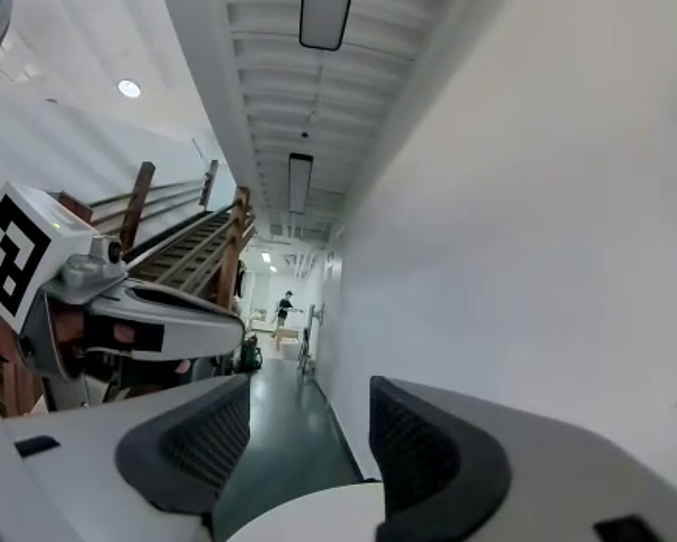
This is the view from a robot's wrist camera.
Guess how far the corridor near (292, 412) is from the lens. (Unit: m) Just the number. 2.23
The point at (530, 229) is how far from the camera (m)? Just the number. 0.49
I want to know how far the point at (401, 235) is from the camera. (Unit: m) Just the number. 1.24
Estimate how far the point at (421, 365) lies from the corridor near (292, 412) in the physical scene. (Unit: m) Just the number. 1.91
